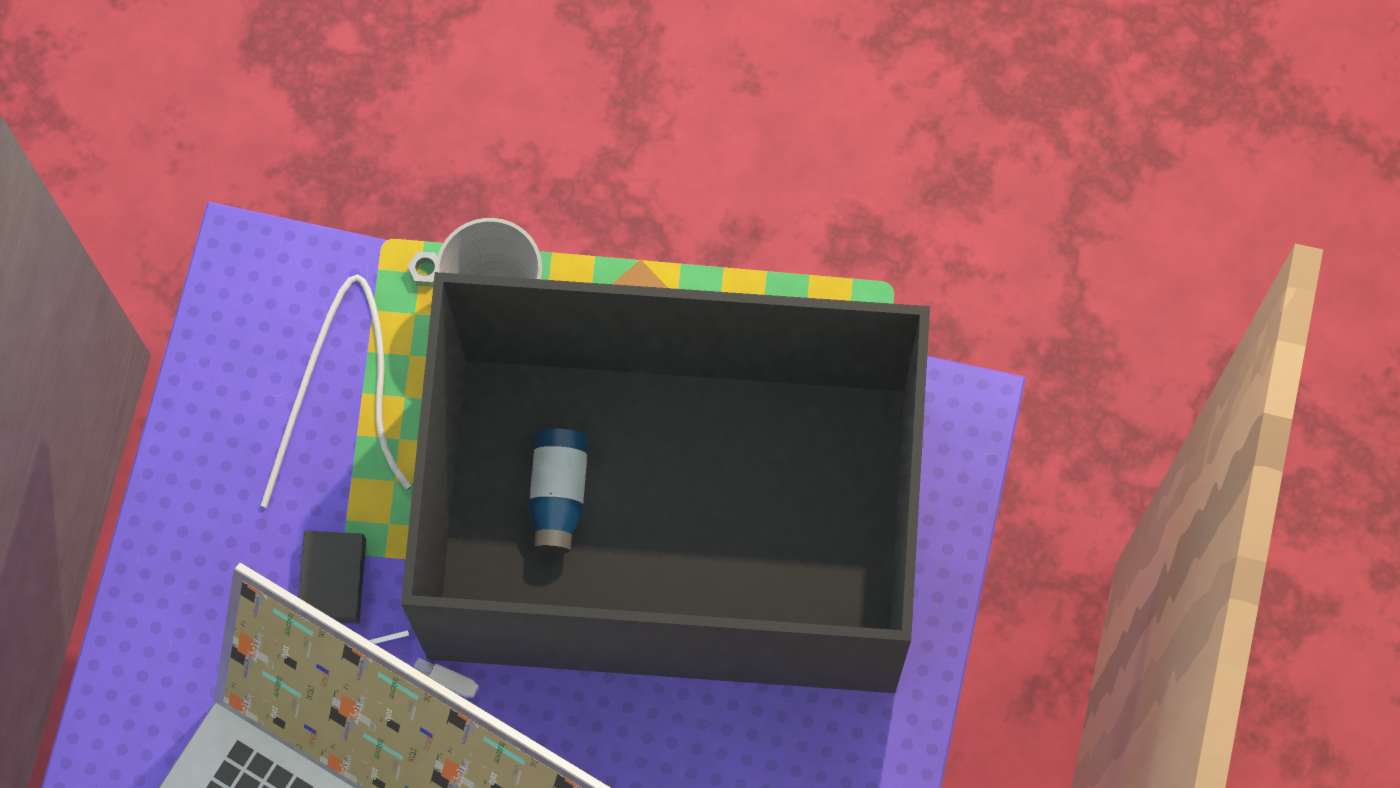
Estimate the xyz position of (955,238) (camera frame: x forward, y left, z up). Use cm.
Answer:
(328.4, -26.8, 16.3)

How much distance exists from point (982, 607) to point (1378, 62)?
0.735 m

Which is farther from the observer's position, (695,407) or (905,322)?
(695,407)

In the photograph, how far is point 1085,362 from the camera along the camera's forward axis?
3247 mm

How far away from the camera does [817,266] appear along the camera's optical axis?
327.7 centimetres

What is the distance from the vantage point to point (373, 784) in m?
2.477

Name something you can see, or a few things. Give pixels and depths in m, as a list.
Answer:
- plug (448,678): 2.520 m

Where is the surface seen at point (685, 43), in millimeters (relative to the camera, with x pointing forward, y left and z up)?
(3346, 16, 375)

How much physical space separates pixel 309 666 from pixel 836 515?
1.499 feet

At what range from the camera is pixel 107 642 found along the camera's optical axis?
254.4 centimetres

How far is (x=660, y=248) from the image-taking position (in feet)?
10.773

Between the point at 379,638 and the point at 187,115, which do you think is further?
the point at 187,115

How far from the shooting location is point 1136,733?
2571 millimetres

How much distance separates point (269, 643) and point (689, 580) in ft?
1.167

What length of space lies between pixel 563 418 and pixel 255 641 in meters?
0.335

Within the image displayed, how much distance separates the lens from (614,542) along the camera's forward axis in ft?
8.398

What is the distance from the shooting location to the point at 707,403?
2591mm

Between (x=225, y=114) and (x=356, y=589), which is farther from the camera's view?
(x=225, y=114)
